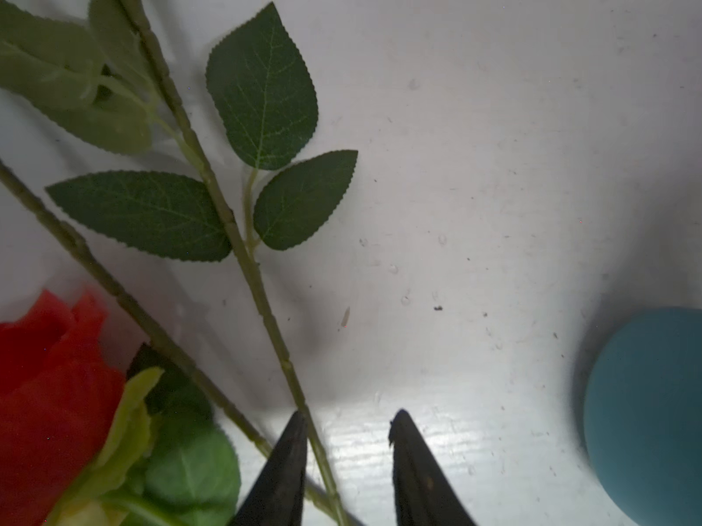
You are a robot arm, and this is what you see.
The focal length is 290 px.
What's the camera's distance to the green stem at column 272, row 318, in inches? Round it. Roughly 5 in.
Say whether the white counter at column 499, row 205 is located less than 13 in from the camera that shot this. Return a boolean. True
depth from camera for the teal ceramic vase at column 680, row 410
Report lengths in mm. Roughly 115 mm.
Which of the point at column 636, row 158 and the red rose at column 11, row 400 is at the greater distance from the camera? The point at column 636, row 158.
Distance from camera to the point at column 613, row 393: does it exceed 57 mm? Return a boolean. True
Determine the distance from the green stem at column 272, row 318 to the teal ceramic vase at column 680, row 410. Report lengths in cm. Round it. Roughly 16 cm.
